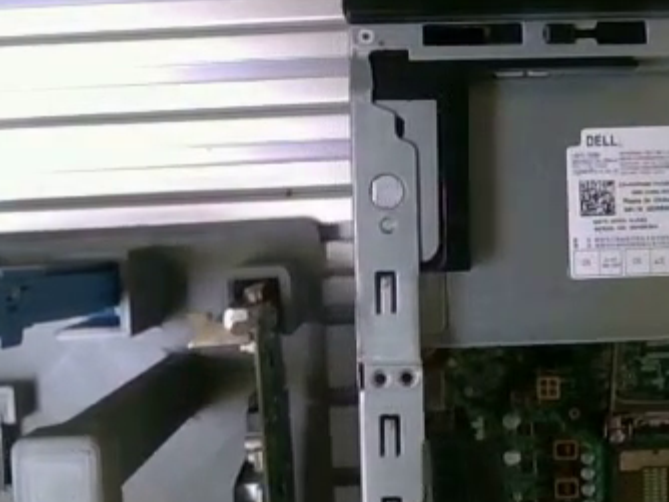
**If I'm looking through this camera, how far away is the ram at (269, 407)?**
0.311 meters

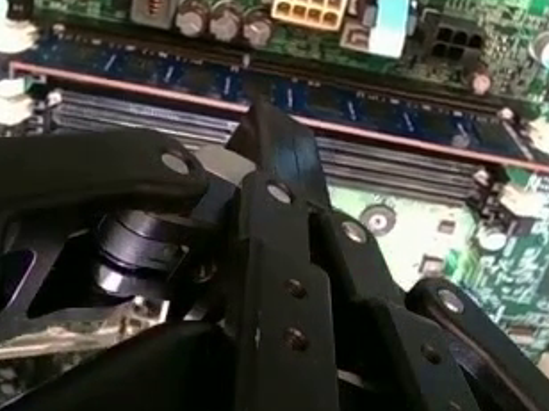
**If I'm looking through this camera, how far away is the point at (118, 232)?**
0.104 meters

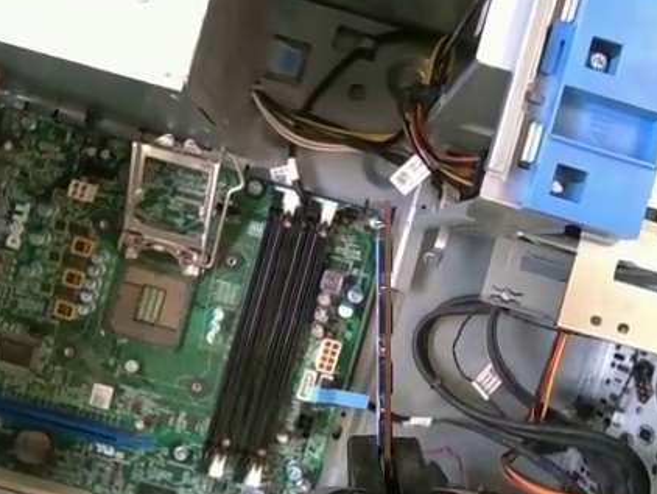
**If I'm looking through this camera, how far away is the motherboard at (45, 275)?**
0.350 meters

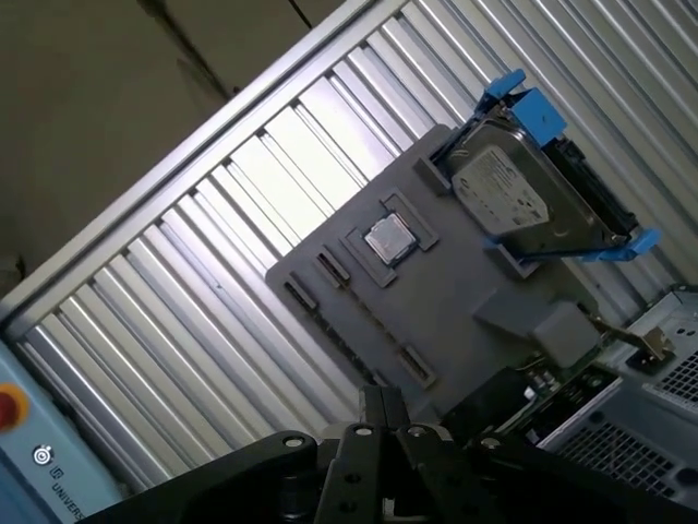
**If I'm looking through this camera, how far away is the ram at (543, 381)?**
0.310 meters

